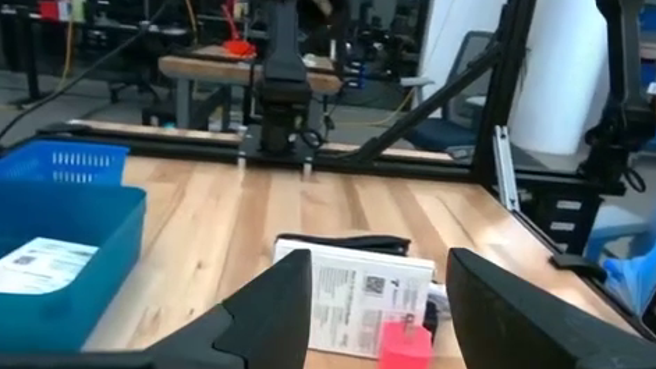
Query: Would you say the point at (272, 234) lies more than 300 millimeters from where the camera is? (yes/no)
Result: Yes.
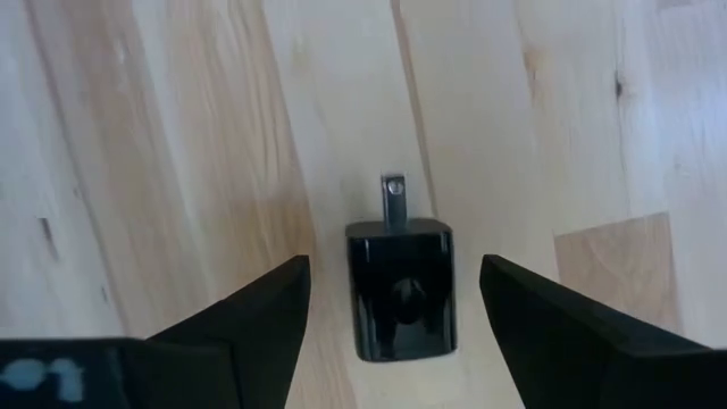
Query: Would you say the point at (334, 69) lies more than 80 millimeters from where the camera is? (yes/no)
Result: Yes.
